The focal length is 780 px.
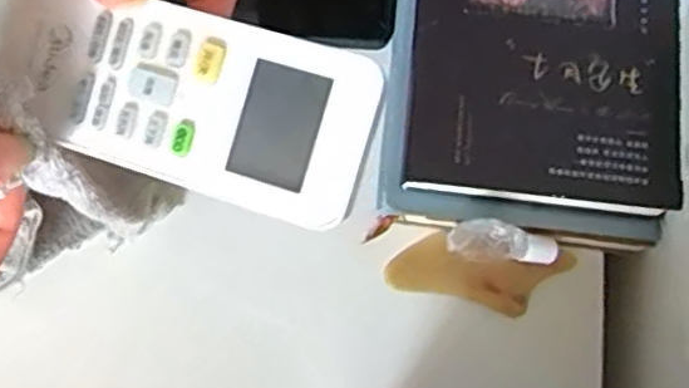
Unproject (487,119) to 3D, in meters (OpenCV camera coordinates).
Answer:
(0.073, -0.038, 0.397)

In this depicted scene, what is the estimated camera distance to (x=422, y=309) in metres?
0.403

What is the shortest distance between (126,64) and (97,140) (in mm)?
26

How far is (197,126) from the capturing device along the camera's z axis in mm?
244

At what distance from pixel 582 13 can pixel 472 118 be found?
9.0cm

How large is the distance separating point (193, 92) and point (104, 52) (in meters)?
0.033

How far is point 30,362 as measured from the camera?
15.24 inches

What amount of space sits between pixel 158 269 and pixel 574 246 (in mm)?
218

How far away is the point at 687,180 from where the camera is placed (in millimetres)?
384

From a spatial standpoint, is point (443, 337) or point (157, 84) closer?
point (157, 84)

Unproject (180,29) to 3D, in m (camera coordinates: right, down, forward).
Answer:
(-0.052, -0.052, 0.245)

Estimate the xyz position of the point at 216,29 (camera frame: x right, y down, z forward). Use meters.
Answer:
(-0.040, -0.051, 0.243)

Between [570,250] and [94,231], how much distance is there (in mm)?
249

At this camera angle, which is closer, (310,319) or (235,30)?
(235,30)

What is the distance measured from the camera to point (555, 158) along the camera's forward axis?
39.2cm

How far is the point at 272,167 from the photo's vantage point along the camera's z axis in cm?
24.0

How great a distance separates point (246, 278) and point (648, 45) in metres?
0.245

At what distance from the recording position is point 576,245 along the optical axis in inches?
16.16

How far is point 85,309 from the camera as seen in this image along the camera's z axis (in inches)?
15.57

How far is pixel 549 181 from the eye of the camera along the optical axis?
389 millimetres

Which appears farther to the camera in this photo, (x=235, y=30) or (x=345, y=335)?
(x=345, y=335)
